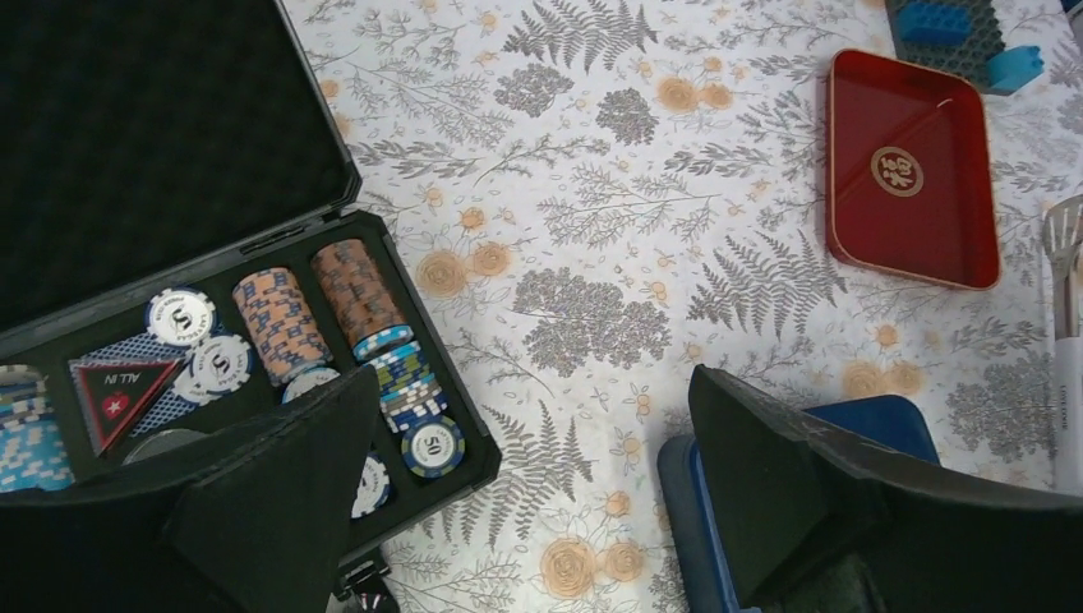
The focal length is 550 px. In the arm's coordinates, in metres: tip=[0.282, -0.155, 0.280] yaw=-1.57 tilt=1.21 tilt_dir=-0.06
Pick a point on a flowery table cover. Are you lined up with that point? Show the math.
Flowery table cover: pixel (584, 134)
Spot straight below the gripper: (486, 449)
Error right in the picture: about 0.081 m
Error up in the picture: about 0.281 m
Picture right, in the arm's axes = (cos(yaw), sin(yaw)) = (cos(-1.57), sin(-1.57)) = (0.001, -1.000)
Picture up, in the arm's axes = (-sin(yaw), cos(yaw)) = (1.000, 0.001)
Move = error right * picture right + error up * picture up = 0.081 * (0.001, -1.000) + 0.281 * (1.000, 0.001) = (0.281, -0.081) m
Target = tip + move = (0.282, -0.155) + (0.281, -0.081) = (0.563, -0.236) m
Length of the move = sqrt(0.281^2 + (-0.081)^2) = 0.292 m
Lined up (within 0.02 m)? 0.292 >= 0.02, so no
